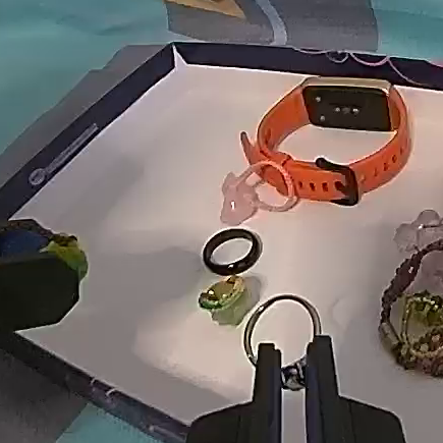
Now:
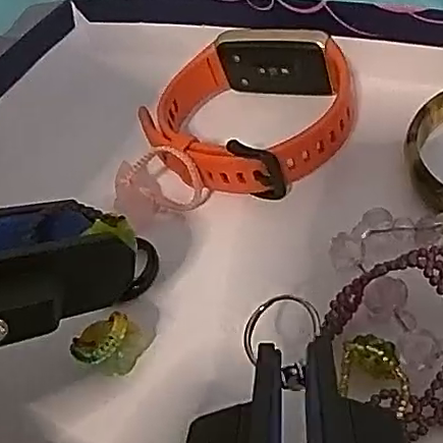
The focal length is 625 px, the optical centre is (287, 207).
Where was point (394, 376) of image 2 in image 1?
[441, 320]
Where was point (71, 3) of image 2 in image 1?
[173, 47]
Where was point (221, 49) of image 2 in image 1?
[305, 91]
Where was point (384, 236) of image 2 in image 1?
[433, 229]
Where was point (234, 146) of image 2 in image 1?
[321, 162]
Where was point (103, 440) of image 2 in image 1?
[219, 372]
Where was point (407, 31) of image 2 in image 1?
out of view
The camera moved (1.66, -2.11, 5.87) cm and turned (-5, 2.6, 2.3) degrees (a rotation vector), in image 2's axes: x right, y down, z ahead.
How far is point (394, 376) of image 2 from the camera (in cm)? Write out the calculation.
In image 1: (441, 320)
Lens distortion: too large to triangulate
Estimated depth ≈ 13.4 cm
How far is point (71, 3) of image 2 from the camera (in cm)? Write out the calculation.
In image 1: (173, 47)
Lens distortion: too large to triangulate
Estimated depth ≈ 26.4 cm
